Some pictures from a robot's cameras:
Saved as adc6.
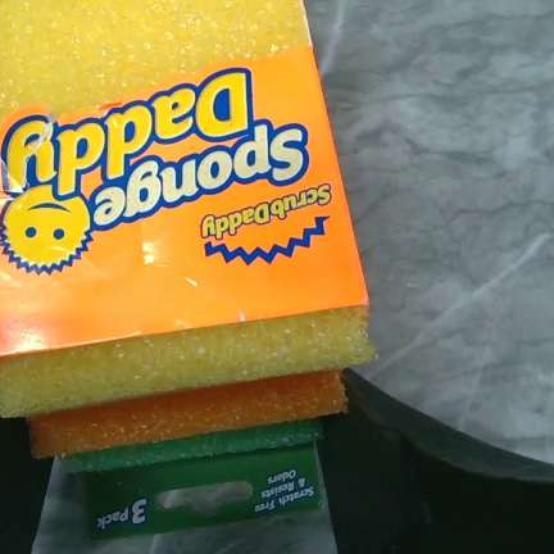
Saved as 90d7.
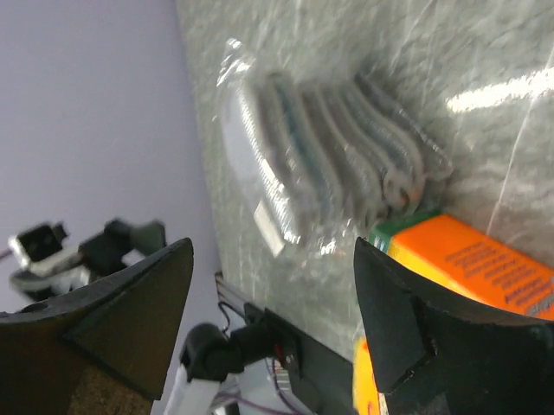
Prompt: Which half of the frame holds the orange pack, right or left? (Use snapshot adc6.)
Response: left

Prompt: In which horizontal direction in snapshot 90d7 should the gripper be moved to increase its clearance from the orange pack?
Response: left

